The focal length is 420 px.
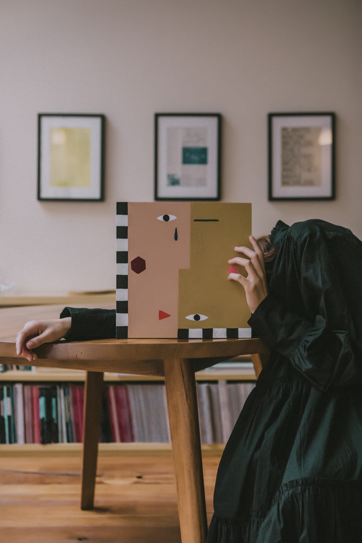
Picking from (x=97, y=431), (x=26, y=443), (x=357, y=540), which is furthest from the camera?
(x=26, y=443)

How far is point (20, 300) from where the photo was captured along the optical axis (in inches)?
70.8

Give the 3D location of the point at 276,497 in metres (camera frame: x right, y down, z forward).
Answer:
(0.17, 0.41, 0.76)

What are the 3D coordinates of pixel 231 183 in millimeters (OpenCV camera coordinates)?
(255, -442, 2098)

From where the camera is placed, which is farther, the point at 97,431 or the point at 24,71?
the point at 24,71

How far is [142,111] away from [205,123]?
12.6 inches

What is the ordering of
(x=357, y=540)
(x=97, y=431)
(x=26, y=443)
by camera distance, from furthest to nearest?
(x=26, y=443) → (x=97, y=431) → (x=357, y=540)

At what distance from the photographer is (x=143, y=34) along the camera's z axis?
2.07 m

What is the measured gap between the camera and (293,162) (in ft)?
6.84

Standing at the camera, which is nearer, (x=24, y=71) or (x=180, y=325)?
(x=180, y=325)

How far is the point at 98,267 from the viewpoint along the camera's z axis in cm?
210

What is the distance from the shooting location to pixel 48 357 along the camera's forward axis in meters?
0.76

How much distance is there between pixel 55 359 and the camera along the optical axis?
2.53 feet

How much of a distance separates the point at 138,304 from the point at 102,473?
1.23m

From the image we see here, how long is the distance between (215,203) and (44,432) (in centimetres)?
154

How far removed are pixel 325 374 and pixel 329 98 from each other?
1755 mm

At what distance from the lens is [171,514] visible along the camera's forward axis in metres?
1.41

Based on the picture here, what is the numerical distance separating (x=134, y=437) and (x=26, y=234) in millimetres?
1114

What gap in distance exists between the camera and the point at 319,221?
862mm

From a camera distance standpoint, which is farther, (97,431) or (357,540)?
(97,431)

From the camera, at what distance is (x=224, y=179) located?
2.10 m

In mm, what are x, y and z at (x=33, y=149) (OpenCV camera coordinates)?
(-741, -613, 2098)

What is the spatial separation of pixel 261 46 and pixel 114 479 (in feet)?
6.91
